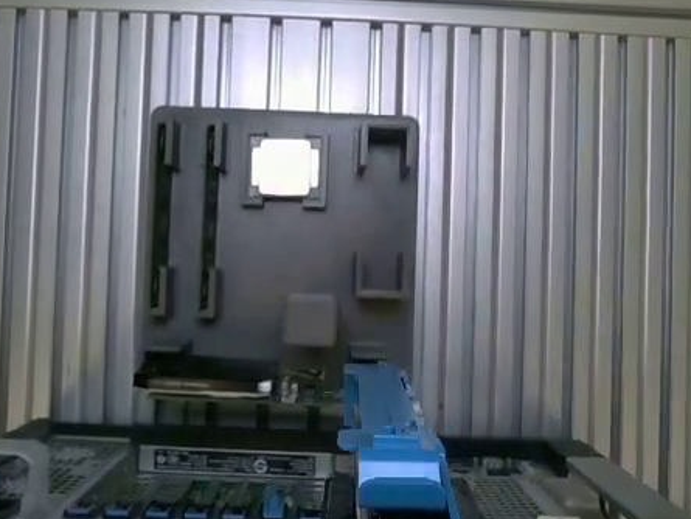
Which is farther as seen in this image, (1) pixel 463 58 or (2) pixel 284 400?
(1) pixel 463 58

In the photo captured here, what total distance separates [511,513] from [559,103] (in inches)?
12.24

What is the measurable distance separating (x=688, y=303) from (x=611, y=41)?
0.22 m

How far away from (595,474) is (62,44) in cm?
49.3

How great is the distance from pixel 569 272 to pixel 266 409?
260 millimetres

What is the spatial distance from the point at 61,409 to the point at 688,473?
0.49m

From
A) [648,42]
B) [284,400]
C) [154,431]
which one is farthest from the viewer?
[648,42]

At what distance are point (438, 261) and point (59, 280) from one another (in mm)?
293

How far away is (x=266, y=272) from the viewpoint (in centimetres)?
46.4

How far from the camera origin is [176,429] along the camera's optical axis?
1.489 feet

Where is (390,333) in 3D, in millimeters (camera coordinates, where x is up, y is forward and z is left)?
(-56, 466, -34)

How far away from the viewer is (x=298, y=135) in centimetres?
46.7

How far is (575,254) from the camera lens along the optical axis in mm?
481

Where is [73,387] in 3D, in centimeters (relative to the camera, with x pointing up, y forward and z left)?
(-9.7, 46.2, 20.6)

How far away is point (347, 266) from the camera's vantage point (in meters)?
0.47

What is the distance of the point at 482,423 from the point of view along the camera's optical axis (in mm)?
474

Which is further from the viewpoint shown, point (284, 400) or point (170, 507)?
point (284, 400)

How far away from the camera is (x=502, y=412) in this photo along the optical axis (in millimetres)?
475

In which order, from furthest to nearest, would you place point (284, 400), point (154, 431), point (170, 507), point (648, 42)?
point (648, 42), point (154, 431), point (284, 400), point (170, 507)

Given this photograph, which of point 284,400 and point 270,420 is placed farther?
point 270,420

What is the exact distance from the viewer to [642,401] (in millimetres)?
479

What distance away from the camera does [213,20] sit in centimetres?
47.5

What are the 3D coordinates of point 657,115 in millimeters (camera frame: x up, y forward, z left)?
(116, 487, -251)
